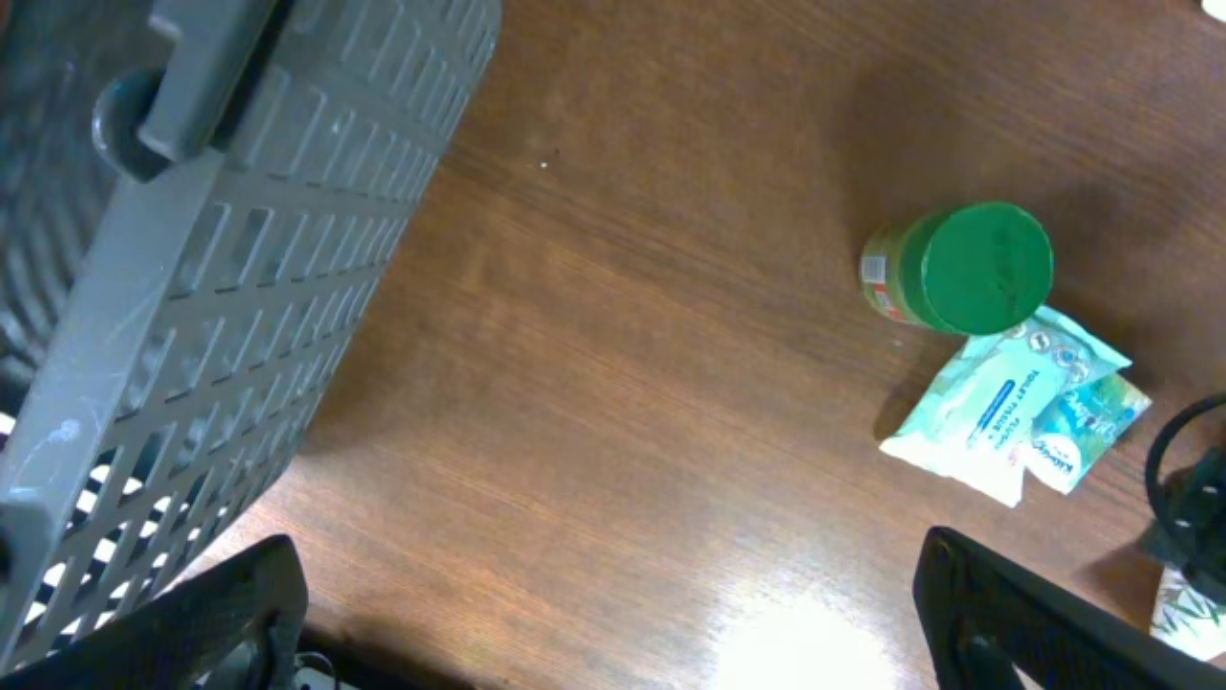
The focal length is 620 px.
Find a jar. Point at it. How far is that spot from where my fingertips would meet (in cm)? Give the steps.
Where the fingertips would meet: pixel (609, 566), depth ~ 9.5 cm
Jar: pixel (968, 269), depth ~ 30.5 cm
Forward = object depth - fingertip depth = 30.5 - 9.5 = 21.0 cm
Right of the fingertips ~ 17.4 cm
Down from the fingertips ~ -7.2 cm
Distance = sqrt(forward**2 + right**2 + down**2) = sqrt(21.0**2 + 17.4**2 + (-7.2)**2) = 28.2 cm
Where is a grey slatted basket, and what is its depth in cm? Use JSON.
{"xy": [211, 250], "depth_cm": 16.5}
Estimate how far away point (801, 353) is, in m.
0.395
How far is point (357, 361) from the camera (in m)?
0.396
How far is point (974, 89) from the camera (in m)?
0.374
